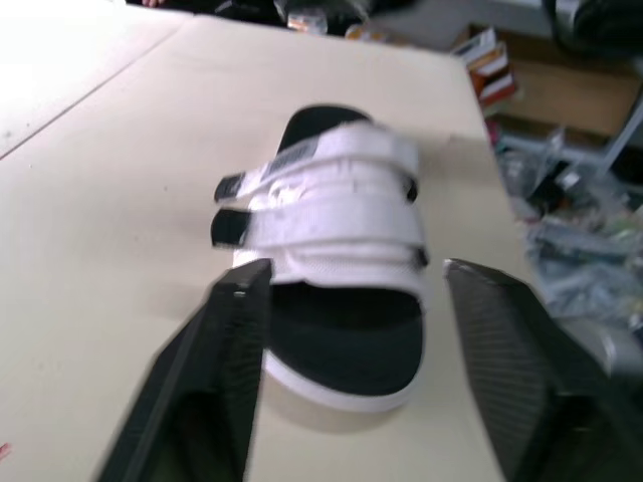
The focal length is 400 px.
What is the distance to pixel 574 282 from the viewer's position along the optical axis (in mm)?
989

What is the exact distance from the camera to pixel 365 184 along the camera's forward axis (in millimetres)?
178

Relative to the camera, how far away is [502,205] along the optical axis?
0.946 ft

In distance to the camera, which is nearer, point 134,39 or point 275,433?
point 275,433

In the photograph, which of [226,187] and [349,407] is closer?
[349,407]

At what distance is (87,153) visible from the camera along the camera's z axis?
26.6 cm

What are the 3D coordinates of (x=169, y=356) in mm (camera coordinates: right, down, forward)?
(-26, 20, 67)

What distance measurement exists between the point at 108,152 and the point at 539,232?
109.6 cm

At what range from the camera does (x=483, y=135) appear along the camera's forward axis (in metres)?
0.363

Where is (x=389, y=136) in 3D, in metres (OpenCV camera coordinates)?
(0.032, -0.051, 0.190)

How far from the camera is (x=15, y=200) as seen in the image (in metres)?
0.229

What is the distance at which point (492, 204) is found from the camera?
0.287 m

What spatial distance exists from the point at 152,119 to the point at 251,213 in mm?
186

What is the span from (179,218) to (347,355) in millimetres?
133

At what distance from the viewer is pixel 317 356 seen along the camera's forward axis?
161mm

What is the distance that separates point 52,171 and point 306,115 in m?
0.174

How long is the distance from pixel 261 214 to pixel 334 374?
7.3cm

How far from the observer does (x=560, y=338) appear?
0.212 feet

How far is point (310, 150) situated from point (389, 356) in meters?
0.101

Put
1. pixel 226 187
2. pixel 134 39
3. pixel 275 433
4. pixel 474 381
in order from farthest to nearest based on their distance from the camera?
1. pixel 134 39
2. pixel 226 187
3. pixel 275 433
4. pixel 474 381

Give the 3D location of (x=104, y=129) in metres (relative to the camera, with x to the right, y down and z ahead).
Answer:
(-0.160, -0.083, 0.289)

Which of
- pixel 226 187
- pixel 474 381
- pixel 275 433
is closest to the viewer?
pixel 474 381
